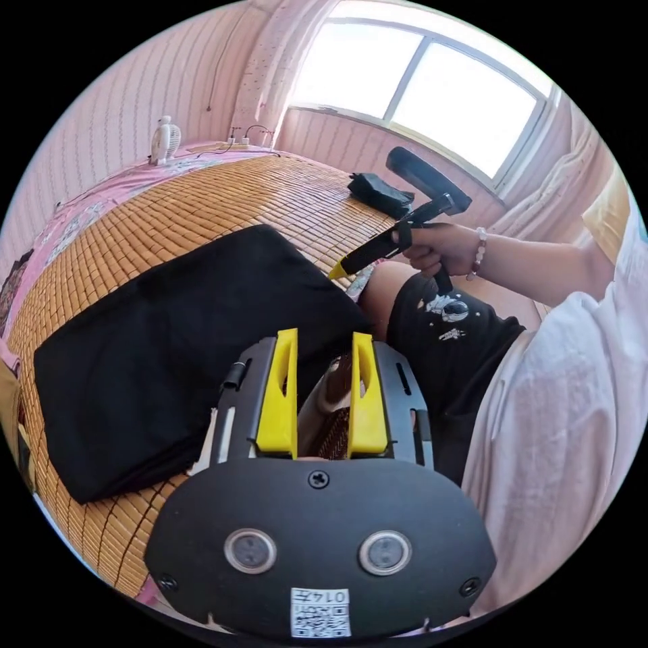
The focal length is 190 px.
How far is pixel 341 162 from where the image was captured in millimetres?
1182

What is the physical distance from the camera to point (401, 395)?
7.8 centimetres

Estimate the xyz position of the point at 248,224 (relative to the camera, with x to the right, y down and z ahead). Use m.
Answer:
(-0.173, -0.237, 0.368)

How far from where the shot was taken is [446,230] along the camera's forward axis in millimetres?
181

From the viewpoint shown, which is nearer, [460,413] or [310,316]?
[460,413]

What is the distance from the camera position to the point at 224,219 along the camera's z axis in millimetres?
363

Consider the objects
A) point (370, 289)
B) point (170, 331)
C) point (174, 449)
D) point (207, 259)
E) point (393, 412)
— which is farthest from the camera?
point (370, 289)

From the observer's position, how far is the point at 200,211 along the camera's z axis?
365 mm

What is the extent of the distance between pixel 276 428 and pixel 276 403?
1.2cm

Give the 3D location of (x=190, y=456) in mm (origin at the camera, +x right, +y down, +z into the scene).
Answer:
(-146, 136, 144)

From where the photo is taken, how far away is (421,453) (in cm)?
5.7

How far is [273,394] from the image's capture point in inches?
3.03

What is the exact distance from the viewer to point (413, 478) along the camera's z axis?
0.044m

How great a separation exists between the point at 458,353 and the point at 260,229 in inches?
15.66

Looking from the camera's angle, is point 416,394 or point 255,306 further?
point 255,306

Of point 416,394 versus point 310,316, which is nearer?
point 416,394

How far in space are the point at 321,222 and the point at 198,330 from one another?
1.282ft

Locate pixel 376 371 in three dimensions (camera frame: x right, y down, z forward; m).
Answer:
(0.025, 0.020, 0.090)

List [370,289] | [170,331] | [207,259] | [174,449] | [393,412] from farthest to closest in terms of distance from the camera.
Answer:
[370,289], [207,259], [170,331], [174,449], [393,412]

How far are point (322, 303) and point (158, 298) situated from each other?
0.257m

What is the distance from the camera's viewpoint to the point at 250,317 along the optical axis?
0.827 feet

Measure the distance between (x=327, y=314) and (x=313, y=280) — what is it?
0.218 ft

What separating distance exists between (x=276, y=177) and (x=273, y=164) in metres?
0.237
